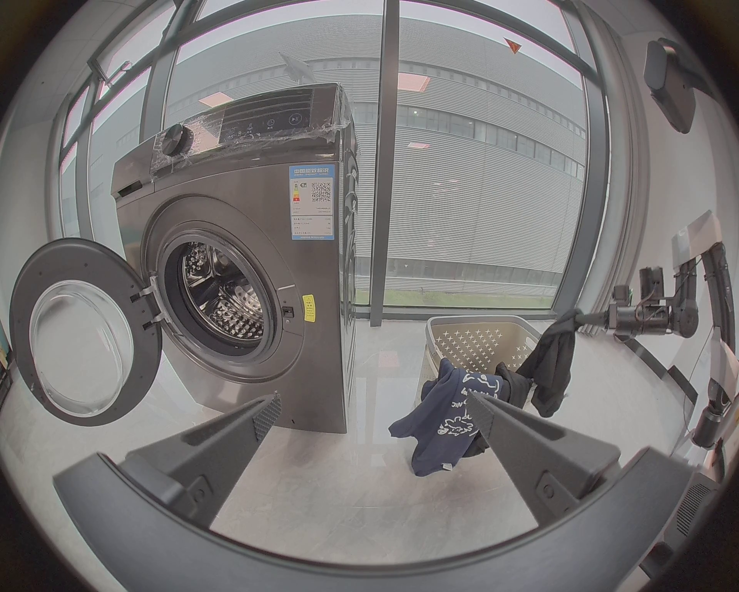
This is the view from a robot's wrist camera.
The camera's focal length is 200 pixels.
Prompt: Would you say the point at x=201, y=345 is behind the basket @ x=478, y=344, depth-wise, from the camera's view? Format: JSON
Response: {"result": false}

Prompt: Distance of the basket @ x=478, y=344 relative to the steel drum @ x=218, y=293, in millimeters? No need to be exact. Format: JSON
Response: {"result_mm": 960}

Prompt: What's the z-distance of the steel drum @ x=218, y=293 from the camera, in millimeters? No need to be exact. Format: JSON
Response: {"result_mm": 643}

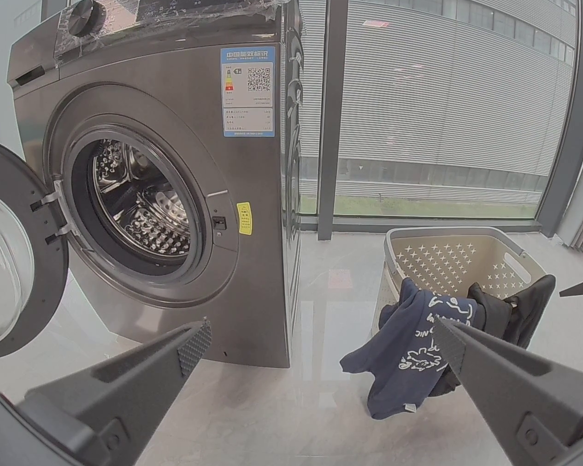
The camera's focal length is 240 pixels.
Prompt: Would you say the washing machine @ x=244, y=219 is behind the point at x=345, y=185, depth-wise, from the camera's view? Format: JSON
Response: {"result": false}

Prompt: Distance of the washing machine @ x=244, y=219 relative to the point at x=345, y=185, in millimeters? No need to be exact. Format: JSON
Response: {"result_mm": 879}

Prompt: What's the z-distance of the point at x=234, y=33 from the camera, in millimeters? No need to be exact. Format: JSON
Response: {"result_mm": 217}

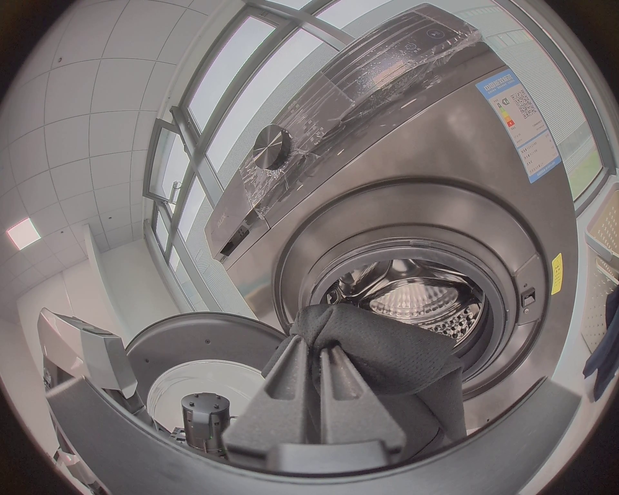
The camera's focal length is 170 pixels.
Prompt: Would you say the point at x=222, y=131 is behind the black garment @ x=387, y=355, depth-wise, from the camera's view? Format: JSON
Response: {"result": true}

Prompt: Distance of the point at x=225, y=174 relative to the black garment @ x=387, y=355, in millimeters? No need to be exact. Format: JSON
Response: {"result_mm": 1693}

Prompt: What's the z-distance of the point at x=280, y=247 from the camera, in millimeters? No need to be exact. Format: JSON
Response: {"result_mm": 256}

